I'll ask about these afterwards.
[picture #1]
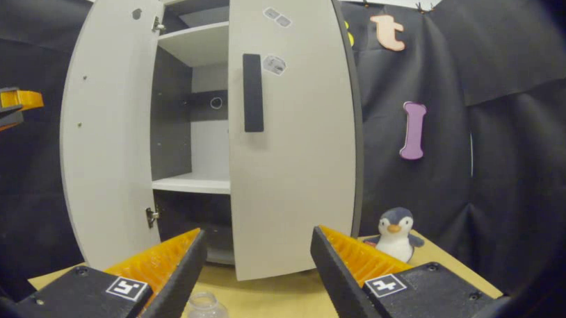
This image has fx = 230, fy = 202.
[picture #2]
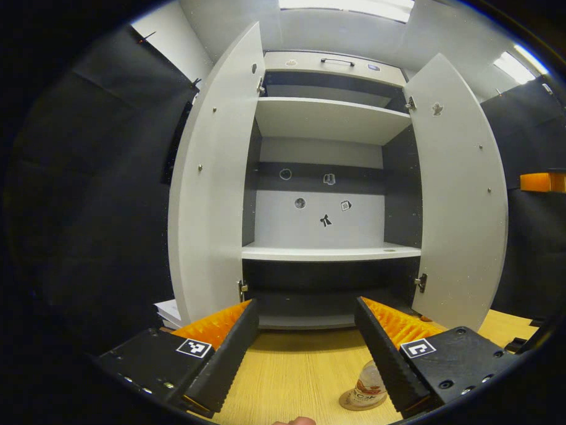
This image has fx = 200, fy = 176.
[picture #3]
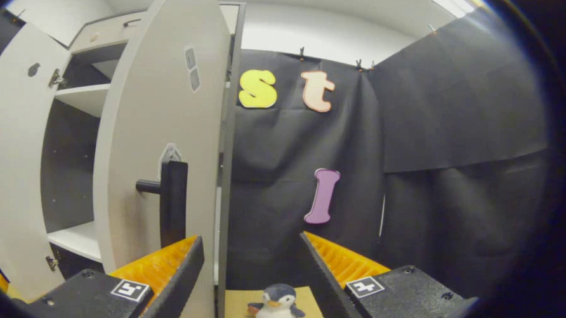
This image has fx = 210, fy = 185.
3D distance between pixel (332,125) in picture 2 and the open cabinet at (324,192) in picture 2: 27.0 cm
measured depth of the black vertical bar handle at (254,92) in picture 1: 38.0 cm
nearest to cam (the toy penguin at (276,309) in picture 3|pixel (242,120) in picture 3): The toy penguin at (276,309) in picture 3
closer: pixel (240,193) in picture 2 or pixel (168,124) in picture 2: Pixel (240,193) in picture 2
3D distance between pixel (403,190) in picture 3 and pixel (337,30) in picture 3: 121.1 cm
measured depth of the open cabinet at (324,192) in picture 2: 69.1 cm
